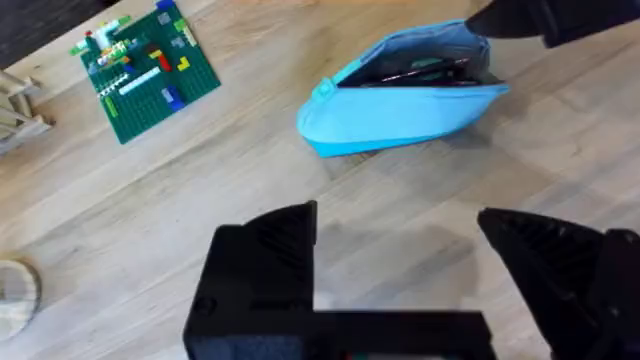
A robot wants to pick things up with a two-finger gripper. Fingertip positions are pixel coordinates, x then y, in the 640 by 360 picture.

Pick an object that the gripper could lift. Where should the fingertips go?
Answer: [[161, 108], [187, 92]]

